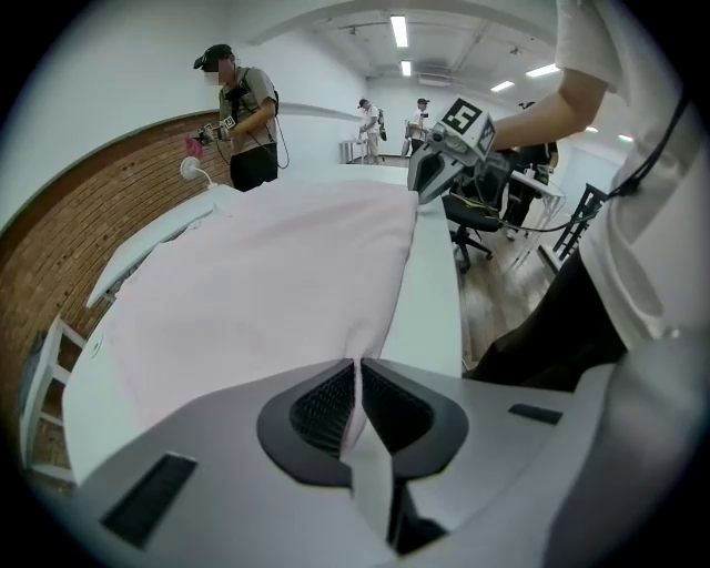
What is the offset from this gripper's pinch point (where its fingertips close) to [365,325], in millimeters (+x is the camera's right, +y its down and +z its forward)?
(1, -14, 34)

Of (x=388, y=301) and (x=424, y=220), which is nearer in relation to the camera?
(x=388, y=301)

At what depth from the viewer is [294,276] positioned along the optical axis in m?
0.179

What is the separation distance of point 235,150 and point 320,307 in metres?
1.460

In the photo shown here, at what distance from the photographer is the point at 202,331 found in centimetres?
13.4

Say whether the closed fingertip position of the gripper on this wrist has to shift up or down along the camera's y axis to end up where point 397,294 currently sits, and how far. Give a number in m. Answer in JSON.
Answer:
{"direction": "up", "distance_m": 0.040}

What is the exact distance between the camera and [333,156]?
3.403 metres

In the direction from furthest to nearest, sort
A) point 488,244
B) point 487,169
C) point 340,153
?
1. point 340,153
2. point 488,244
3. point 487,169

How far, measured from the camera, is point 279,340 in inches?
5.18

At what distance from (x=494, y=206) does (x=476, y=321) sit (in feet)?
3.290

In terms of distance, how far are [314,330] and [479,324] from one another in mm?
1172

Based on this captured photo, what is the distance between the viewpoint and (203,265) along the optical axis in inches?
7.75

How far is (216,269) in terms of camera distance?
0.624ft

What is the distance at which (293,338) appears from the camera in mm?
133

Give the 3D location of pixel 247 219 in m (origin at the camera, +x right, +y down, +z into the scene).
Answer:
(-0.213, -0.123, 0.288)

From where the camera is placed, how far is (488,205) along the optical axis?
116.1 cm

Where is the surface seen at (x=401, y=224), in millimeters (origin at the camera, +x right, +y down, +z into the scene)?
(68, -85, 241)

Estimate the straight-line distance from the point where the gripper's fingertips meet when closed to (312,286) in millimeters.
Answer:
92

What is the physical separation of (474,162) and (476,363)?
0.991m

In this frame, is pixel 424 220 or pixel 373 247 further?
pixel 424 220

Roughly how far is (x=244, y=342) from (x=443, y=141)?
398mm

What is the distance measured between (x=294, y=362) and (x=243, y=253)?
172 millimetres

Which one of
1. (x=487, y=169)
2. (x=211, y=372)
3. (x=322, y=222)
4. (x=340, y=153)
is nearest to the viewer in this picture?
(x=211, y=372)

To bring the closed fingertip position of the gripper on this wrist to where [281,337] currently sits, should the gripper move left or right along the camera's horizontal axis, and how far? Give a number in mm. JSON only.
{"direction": "left", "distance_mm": 72}

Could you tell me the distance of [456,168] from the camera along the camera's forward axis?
0.225 meters

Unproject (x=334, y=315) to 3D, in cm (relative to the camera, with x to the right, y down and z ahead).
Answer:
(-1.9, 3.1, 14.7)

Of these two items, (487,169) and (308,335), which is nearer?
(308,335)
